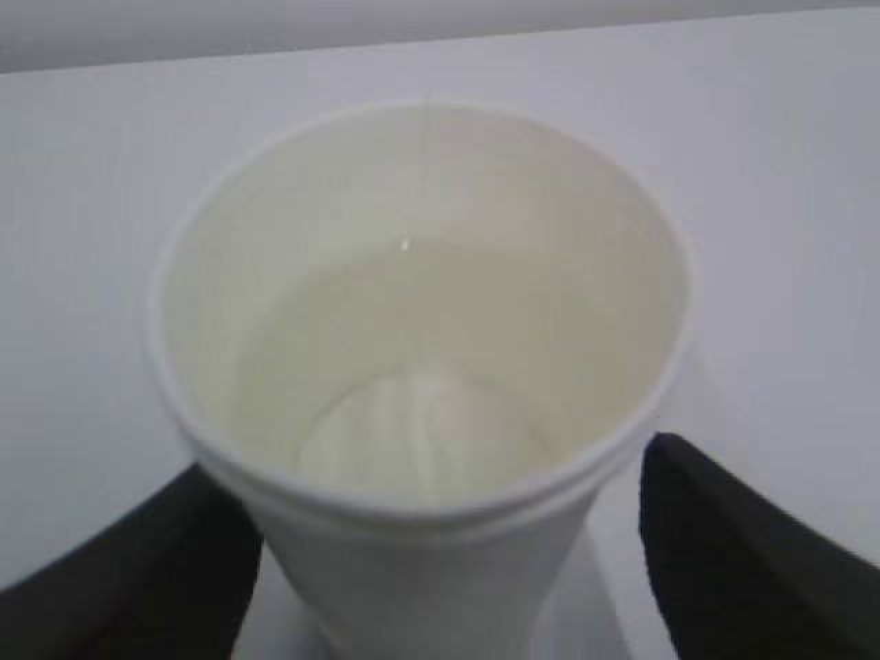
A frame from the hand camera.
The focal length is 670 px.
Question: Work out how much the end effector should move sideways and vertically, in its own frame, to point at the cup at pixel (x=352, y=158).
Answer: Shift 1.7 cm to the left and 6.0 cm up.

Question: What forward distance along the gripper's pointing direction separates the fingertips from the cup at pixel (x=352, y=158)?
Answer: Approximately 0.9 cm.

